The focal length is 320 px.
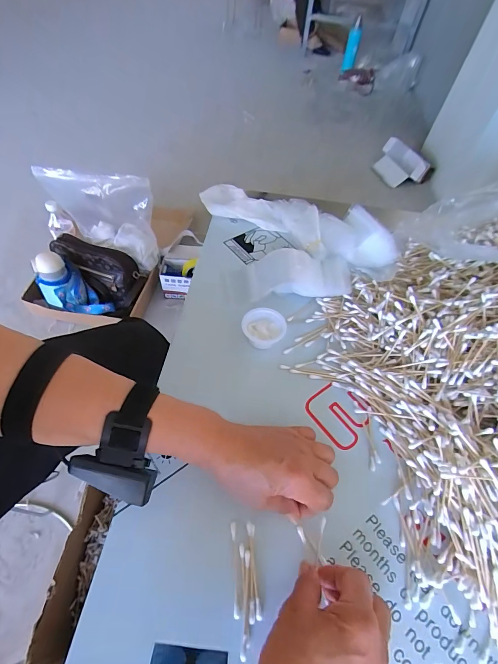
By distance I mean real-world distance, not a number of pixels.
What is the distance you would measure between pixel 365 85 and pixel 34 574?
2.603m

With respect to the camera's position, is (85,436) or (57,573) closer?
(85,436)

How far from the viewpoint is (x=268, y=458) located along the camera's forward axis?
26.7cm

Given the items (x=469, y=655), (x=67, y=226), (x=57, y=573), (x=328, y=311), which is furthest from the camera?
(x=67, y=226)

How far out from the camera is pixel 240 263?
1.665ft

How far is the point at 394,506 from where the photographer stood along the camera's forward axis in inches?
12.30

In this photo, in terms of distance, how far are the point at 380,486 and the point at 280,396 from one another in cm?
13.8

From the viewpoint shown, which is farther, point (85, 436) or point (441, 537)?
point (441, 537)

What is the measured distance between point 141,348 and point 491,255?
16.46 inches

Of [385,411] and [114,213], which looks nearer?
[385,411]

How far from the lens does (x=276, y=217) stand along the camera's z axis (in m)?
0.563

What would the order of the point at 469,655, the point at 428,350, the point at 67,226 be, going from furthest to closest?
1. the point at 67,226
2. the point at 428,350
3. the point at 469,655

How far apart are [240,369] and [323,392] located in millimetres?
103

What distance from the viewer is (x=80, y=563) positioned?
0.560 metres

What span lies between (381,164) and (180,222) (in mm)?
1056

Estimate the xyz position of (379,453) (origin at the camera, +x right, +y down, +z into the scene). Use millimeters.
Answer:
(140, 132, 343)

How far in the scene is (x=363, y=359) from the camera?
40.3 centimetres

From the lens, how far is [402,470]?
33.2 centimetres

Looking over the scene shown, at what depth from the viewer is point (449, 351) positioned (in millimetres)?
355

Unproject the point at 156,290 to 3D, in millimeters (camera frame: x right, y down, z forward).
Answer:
(-296, -130, 1051)

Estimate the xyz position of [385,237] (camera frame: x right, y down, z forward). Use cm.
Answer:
(20.5, -14.0, 49.4)

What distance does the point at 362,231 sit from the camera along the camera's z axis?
50.7cm

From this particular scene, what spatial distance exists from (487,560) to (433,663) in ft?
0.305
